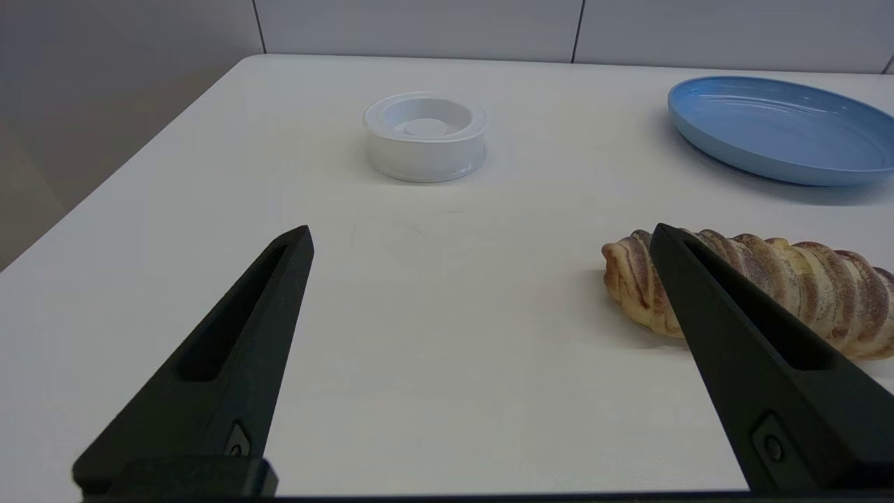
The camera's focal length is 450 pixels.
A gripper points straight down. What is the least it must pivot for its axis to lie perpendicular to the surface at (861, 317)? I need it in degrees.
58
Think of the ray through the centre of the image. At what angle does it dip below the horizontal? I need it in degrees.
41
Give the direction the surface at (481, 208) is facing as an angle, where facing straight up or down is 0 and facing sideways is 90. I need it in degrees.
0
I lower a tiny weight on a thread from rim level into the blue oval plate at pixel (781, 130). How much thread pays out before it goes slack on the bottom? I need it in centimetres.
2.4
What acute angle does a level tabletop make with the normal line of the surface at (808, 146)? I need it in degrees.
88
